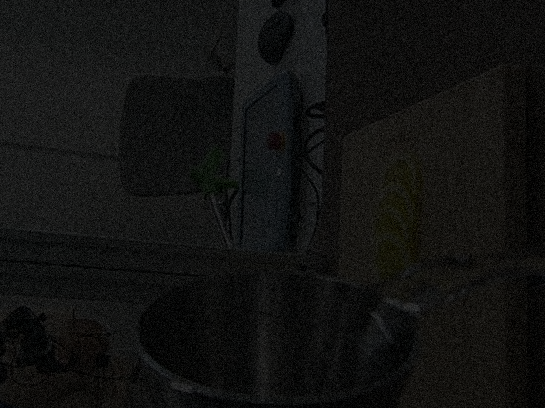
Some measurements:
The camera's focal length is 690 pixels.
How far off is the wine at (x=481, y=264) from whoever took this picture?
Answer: ~0.465 m
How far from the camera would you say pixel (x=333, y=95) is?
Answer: ~0.769 m
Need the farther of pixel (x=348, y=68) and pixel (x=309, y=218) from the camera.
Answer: pixel (x=309, y=218)
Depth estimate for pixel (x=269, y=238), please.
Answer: ~1.127 m
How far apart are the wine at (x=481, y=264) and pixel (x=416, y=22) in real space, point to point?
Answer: ~0.252 m
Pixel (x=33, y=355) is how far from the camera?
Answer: ~1.262 m
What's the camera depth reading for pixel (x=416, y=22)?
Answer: ~0.619 m
